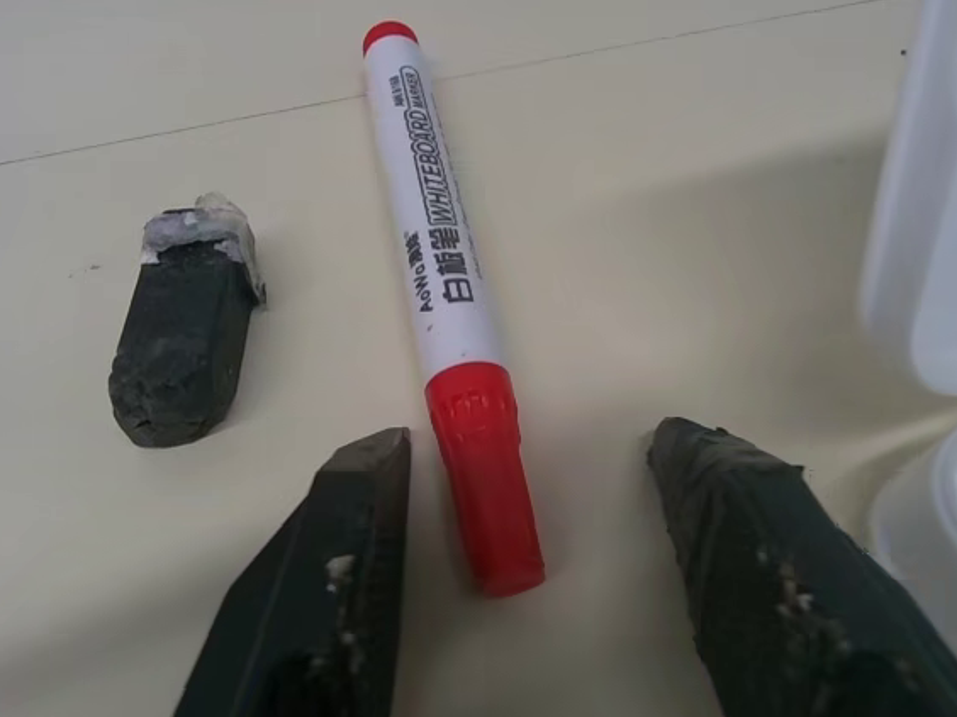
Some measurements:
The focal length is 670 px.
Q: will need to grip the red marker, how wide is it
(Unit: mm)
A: Approx. 13 millimeters
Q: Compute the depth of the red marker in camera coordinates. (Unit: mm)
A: Approx. 98 millimeters
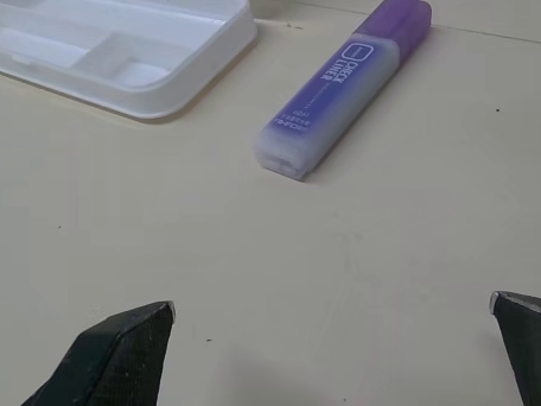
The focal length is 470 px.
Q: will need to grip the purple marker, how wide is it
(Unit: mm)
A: Approx. 25 millimeters
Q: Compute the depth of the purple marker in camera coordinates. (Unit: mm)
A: Approx. 180 millimeters
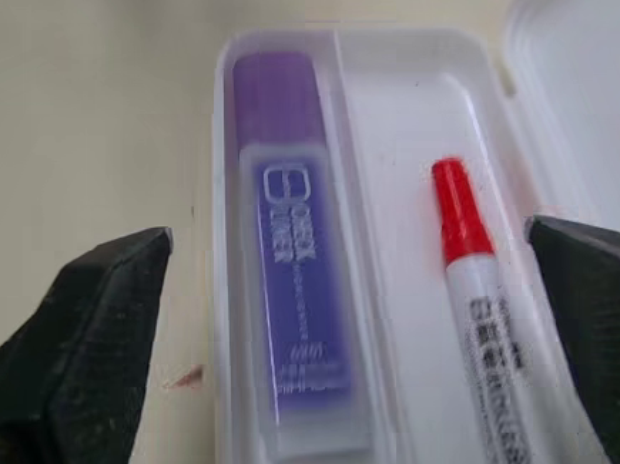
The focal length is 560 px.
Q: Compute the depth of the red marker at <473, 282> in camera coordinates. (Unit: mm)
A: Approx. 151 millimeters
